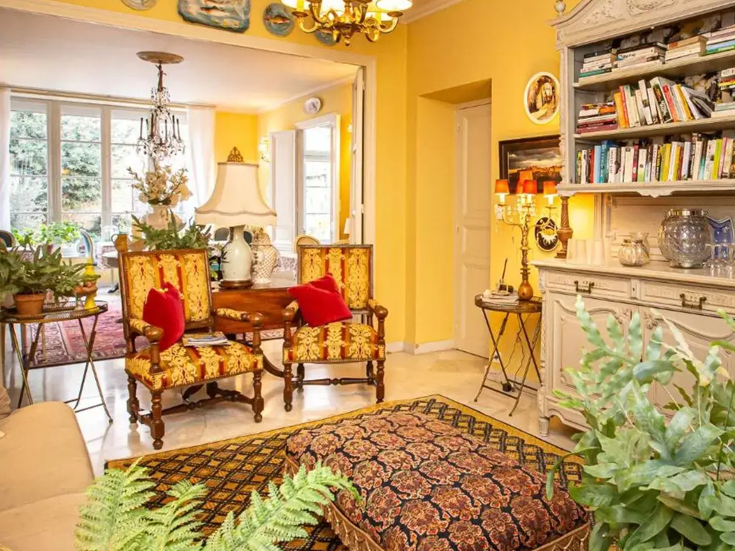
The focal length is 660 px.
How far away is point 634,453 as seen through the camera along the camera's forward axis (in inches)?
28.8

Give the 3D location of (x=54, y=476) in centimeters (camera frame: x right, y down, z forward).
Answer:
(-93, 61, 216)

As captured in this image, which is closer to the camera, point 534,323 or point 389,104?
point 534,323

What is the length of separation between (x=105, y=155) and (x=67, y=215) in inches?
40.8

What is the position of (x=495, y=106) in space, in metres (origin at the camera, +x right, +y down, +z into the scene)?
(0.96, -1.25, 4.82)

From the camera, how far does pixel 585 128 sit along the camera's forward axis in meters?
3.69

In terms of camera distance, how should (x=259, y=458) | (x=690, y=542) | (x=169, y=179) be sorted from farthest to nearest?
1. (x=169, y=179)
2. (x=259, y=458)
3. (x=690, y=542)

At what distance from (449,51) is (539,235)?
1800 mm

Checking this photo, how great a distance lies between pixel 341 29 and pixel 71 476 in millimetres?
2301

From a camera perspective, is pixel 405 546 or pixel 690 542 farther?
pixel 405 546

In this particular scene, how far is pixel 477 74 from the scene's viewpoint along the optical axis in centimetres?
500

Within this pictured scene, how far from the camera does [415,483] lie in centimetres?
215

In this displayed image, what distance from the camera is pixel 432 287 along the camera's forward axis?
591 centimetres

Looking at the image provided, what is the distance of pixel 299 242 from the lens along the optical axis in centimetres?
520

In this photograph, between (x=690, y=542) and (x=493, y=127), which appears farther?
(x=493, y=127)

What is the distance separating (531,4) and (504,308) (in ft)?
7.09

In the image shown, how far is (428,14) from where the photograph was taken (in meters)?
5.56

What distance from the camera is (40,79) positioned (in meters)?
9.12

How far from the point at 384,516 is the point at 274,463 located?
141 centimetres

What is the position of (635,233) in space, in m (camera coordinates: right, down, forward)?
(1.58, -0.24, 3.74)

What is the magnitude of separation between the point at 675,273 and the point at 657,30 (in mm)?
1399

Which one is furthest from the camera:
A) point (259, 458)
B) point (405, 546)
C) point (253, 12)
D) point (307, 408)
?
point (253, 12)

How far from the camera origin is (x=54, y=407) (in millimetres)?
2904
